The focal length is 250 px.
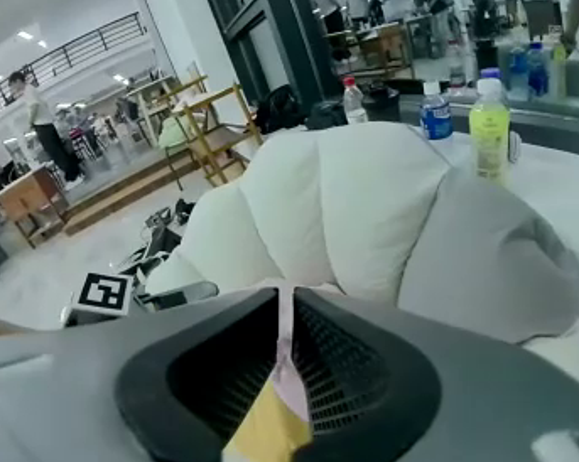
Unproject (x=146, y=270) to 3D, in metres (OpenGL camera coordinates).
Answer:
(-0.504, -0.157, -0.856)

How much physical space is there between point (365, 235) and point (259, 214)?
0.842 feet

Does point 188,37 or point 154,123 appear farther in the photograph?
point 154,123

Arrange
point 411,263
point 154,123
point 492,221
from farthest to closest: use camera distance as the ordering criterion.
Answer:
point 154,123 > point 411,263 > point 492,221

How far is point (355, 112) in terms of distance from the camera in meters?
0.624

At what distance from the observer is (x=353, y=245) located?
1.470ft

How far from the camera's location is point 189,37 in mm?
1469

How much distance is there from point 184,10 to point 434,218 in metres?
2.101

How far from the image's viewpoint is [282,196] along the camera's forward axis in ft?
1.714

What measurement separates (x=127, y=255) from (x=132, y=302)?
1.569 meters

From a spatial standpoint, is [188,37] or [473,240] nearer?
[473,240]

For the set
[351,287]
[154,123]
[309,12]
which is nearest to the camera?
[351,287]

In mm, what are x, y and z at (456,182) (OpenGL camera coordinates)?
(237, 59, -321)

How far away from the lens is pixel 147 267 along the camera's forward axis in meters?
0.861

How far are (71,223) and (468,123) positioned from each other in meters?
3.209

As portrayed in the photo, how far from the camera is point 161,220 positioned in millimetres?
1642

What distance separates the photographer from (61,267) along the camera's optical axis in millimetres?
1759

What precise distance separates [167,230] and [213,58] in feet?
4.628

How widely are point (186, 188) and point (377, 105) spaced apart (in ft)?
6.372

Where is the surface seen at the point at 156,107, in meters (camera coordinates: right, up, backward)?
(-1.625, 1.428, -2.610)

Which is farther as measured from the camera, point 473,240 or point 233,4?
point 233,4

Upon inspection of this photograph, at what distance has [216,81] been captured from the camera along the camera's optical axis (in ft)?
5.621

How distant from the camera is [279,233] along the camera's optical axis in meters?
0.557
